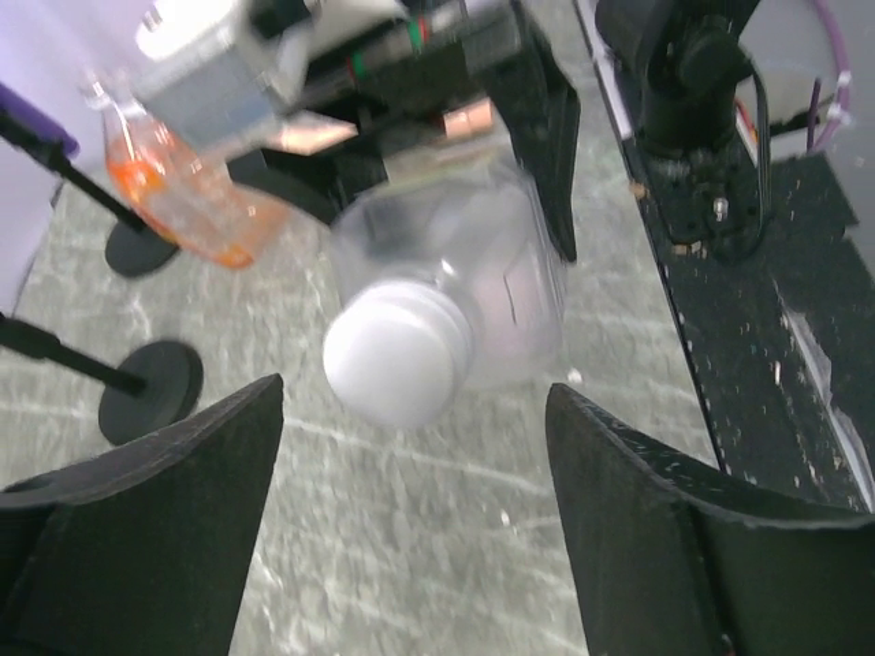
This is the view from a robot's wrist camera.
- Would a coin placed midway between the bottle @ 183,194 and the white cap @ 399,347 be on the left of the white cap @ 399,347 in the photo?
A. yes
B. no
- A. yes
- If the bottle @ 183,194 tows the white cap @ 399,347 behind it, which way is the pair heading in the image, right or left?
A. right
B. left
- B. left
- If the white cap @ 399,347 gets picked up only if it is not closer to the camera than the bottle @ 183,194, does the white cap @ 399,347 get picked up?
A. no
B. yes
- A. no
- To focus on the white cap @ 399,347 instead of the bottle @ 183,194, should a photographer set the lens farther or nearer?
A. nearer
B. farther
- A. nearer
